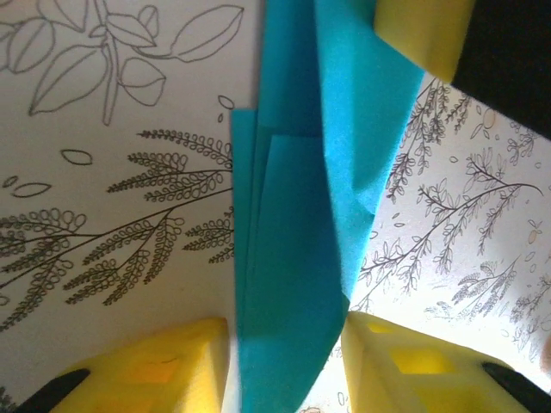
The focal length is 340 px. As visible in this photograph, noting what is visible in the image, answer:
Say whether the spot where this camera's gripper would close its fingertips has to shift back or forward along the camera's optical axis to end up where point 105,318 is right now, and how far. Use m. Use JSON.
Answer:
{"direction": "back", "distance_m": 0.017}

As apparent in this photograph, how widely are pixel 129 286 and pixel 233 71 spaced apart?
0.057m

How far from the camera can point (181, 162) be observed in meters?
0.079

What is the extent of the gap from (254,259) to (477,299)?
0.449 ft

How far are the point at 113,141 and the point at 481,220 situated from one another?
0.516 feet

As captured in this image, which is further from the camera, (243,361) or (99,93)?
(243,361)

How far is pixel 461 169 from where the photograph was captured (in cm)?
13.9

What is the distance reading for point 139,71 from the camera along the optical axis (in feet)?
0.231

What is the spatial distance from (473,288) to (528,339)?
98mm

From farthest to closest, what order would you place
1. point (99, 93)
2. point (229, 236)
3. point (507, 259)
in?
point (507, 259), point (229, 236), point (99, 93)

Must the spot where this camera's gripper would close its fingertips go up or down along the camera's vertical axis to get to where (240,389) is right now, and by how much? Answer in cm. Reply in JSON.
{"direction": "down", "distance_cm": 2.1}

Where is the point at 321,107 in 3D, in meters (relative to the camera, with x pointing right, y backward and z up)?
(0.011, -0.088, 0.026)

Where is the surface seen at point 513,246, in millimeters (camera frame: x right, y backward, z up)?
(127, -179, -21)

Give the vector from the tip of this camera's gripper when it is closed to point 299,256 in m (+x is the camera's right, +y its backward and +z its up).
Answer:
(0.004, -0.001, 0.020)

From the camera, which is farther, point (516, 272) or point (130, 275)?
point (516, 272)

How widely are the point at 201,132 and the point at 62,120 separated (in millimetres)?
28

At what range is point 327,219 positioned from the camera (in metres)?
0.095

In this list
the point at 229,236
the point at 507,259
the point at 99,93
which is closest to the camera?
the point at 99,93

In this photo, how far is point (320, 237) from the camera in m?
0.095

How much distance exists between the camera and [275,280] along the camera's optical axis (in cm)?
9.5

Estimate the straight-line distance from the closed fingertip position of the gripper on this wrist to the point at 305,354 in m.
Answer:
0.013

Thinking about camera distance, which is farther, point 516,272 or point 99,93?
point 516,272

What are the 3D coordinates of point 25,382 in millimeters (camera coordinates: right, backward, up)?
(-54, -71, -37)

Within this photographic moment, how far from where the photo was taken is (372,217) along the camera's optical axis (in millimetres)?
101

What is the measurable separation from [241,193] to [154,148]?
0.95 inches

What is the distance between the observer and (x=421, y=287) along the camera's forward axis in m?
0.141

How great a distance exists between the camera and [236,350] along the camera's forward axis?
0.097m
